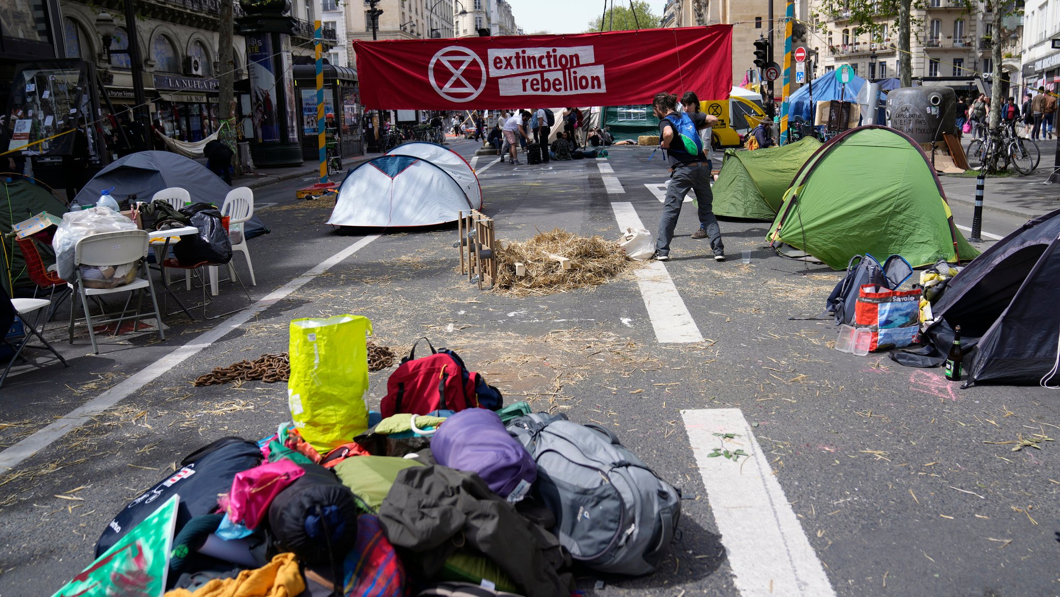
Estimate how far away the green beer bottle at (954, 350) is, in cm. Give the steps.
Edge pixels: (957, 325), (953, 381)
Actual size ≈ 36.9 cm
Size in pixels = √((957 - 953)² + (381 - 325)²) = 56 px
Focal length ≈ 770 px
Distance = focal length × actual size / size in pixels = 770 × 36.9 / 56 = 507.4 cm
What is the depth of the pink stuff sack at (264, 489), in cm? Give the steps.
Edge pixels: (288, 459), (231, 522)
Actual size ≈ 31.5 cm
Size in pixels = √((288 - 231)² + (522 - 459)²) = 85 px
Distance = focal length × actual size / size in pixels = 770 × 31.5 / 85 = 285.4 cm
